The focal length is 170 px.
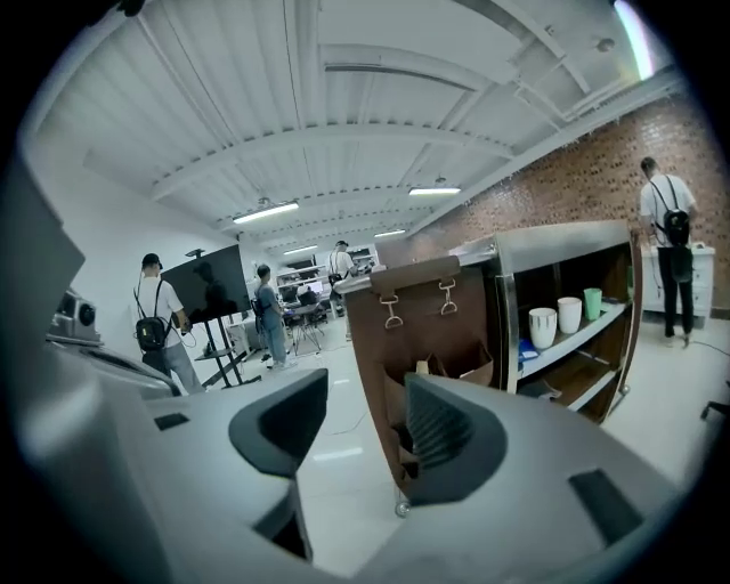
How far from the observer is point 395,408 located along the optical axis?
0.309m

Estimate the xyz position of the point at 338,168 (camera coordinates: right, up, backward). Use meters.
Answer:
(-0.459, 1.961, -2.412)

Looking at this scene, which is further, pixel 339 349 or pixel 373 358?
pixel 339 349

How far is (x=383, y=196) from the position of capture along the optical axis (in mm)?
3498

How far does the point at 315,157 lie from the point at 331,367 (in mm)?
2896

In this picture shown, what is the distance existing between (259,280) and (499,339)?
293.5cm

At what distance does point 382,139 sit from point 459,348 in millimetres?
2442

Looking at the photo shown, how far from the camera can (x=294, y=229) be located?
4.223m

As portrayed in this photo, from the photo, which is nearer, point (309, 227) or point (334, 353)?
point (334, 353)

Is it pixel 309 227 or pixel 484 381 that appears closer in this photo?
pixel 484 381

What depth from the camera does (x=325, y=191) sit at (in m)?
3.062

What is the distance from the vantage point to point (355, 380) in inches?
66.85

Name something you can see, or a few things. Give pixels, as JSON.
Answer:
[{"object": "floor", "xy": [332, 502]}]

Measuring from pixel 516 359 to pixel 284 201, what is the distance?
389.4 centimetres

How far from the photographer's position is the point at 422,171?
9.347ft

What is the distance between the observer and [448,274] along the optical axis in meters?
0.271

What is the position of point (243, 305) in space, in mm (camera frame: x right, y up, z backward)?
(-1291, -158, -1577)

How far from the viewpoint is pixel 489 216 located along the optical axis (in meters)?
2.878
